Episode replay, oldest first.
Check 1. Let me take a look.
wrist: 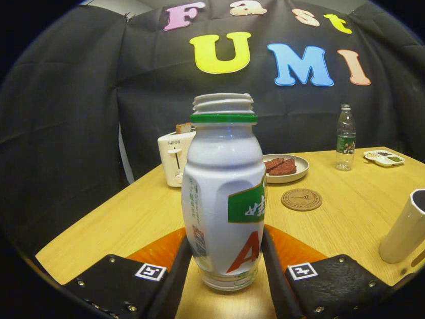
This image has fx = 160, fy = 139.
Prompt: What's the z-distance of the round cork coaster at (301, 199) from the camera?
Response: 29.4 centimeters.

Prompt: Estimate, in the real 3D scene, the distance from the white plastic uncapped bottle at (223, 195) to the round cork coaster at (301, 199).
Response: 28.4 centimeters.

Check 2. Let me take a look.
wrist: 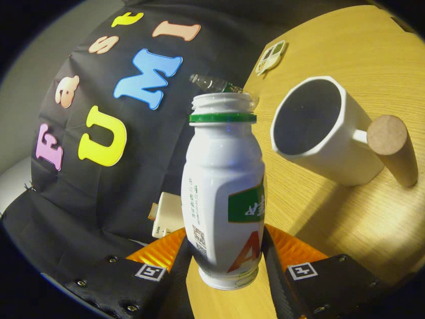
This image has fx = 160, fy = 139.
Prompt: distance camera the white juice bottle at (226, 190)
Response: 8.3 centimeters.

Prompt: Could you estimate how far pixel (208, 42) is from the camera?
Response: 70.3 centimeters.

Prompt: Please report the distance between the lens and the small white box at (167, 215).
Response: 48.3 centimeters.

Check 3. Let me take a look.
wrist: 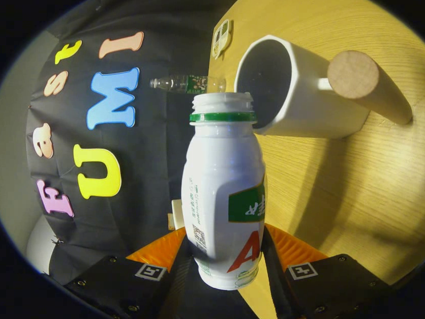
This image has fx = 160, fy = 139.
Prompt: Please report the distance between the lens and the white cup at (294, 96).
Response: 6.7 centimeters.

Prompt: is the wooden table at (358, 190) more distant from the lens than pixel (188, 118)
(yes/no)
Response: No.

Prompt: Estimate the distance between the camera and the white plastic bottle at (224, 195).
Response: 8.3 centimeters.

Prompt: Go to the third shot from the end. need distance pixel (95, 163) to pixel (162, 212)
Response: 54.4 centimeters.

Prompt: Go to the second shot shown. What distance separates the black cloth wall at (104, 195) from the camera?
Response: 75.5 centimeters.

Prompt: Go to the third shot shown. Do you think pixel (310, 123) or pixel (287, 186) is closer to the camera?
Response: Pixel (310, 123).

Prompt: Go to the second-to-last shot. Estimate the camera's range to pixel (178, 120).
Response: 77.6 centimeters.

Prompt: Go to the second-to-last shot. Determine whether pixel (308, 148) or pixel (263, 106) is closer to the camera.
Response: Pixel (308, 148).

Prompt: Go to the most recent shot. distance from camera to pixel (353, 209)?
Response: 10.5 centimeters.

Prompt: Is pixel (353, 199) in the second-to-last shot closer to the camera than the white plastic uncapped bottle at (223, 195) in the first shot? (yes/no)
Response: No.

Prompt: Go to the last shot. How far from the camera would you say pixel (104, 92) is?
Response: 64.3 centimeters.

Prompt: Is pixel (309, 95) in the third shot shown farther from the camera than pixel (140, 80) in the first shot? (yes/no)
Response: No.

